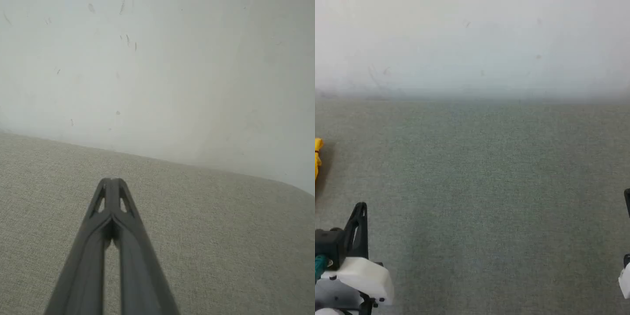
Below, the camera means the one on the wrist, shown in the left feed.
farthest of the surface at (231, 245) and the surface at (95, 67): The surface at (95, 67)
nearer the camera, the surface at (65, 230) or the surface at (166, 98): The surface at (65, 230)
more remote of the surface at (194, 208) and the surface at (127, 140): The surface at (127, 140)
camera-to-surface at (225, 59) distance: 0.44 m
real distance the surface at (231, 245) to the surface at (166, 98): 0.32 m
